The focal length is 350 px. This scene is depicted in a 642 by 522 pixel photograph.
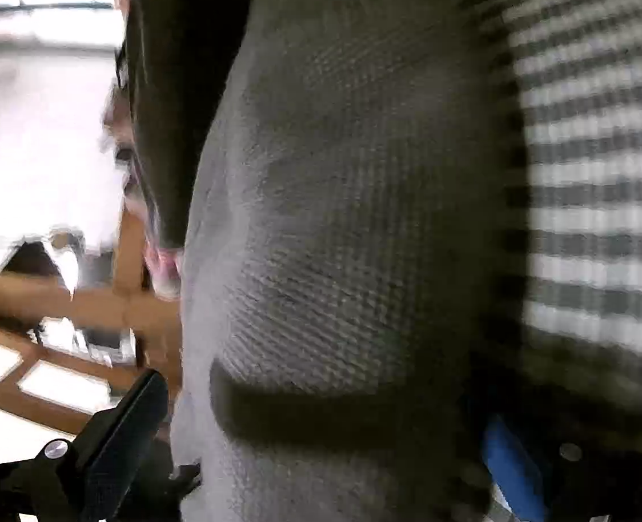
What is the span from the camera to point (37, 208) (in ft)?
5.756

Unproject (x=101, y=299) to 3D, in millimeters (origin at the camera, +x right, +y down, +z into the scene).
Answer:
(-573, 93, 794)

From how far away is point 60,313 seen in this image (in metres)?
0.736

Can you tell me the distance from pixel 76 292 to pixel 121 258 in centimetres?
15.7

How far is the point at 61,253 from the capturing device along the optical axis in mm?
843

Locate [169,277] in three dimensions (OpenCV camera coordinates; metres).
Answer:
(-0.324, 0.033, 0.710)

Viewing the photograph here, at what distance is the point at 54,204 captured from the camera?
1.814 metres

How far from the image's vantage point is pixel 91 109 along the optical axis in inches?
70.31

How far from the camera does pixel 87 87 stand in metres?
1.726

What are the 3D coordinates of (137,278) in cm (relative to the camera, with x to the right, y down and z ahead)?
(-49.4, 4.2, 86.3)

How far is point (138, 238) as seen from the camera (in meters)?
0.851

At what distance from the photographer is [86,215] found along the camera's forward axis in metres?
1.937

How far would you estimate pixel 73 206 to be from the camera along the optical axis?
1884 mm
